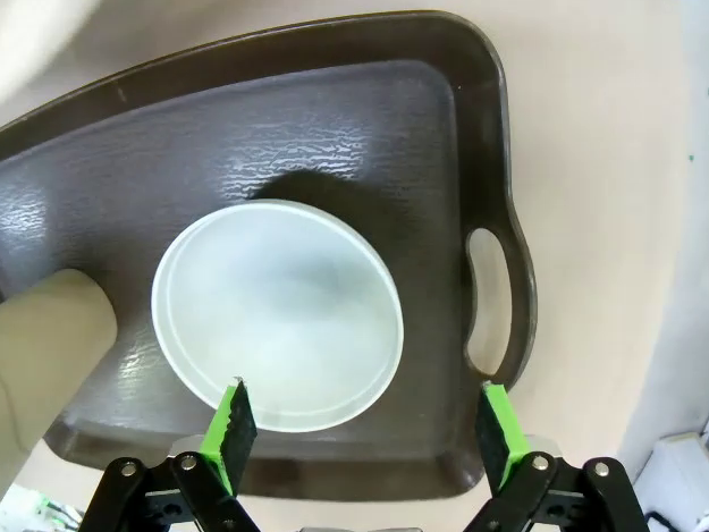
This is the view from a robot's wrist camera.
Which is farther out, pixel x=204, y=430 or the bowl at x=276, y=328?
pixel x=204, y=430

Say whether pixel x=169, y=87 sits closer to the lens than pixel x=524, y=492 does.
no

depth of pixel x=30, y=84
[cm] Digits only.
19.1

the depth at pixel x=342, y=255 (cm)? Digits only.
21.0

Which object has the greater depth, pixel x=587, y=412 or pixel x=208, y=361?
pixel x=587, y=412

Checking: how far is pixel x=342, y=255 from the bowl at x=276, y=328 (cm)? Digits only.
5.8

